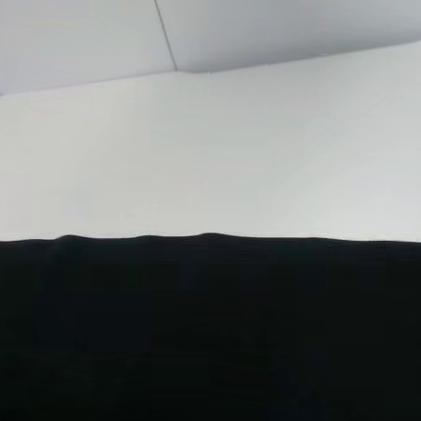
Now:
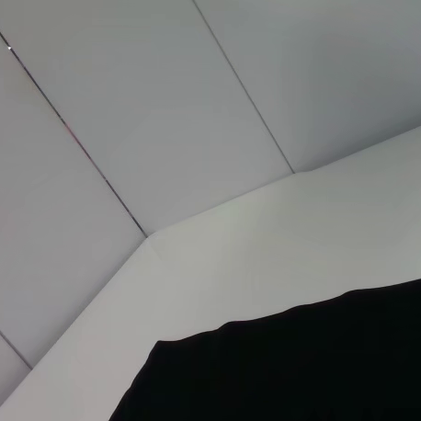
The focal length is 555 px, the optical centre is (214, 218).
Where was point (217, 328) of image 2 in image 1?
[53, 239]
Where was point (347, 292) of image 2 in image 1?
[205, 234]
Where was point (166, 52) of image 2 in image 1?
out of view
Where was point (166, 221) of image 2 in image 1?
[19, 86]
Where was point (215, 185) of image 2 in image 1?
[85, 60]
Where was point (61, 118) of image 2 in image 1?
out of view
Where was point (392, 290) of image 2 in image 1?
[252, 242]
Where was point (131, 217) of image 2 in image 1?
out of view
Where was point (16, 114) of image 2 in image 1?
out of view
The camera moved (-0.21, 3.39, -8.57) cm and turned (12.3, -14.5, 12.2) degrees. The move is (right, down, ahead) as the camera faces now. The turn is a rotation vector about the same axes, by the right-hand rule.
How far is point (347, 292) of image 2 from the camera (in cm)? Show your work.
Match in image 1: (205, 234)
Lens distortion: small
Corrected for the turn = (205, 234) rotated by (-12.3, 14.5, -12.2) degrees = (367, 344)
Shift in y = 344 - 292 = 52 px
Pixels from centre = 344 - 218 = 126 px
Depth = (focal length * move down - pixels from centre * move ahead) / shift = (555 * 3.39 - 126 * (-8.57)) / 52 = (1881.45 - (-1079.82)) / 52 = 2961.27 / 52 = 56.9 cm
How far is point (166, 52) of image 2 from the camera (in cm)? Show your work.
Match in image 1: out of view, so can't triangulate
Depth: about 94.7 cm
